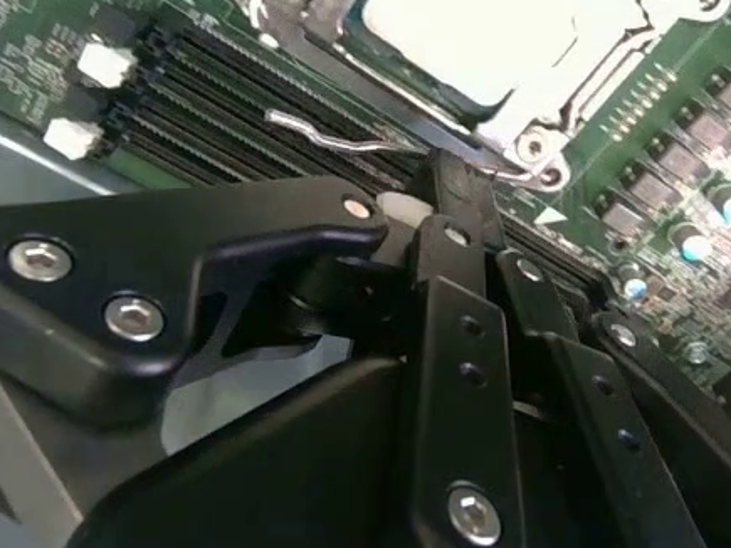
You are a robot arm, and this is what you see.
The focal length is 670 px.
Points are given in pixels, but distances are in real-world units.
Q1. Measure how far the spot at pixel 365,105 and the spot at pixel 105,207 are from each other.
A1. approximately 9.4 centimetres

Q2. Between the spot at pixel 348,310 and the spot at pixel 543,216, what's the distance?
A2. approximately 9.1 centimetres

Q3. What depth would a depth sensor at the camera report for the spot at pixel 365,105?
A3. approximately 16.6 centimetres

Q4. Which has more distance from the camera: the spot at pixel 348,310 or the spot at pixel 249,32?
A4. the spot at pixel 249,32

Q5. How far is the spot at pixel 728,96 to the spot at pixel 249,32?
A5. approximately 11.8 centimetres

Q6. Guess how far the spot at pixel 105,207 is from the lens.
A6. approximately 8.6 centimetres

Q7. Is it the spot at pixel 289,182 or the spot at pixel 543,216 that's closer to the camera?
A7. the spot at pixel 289,182

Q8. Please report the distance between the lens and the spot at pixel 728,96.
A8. approximately 15.6 centimetres

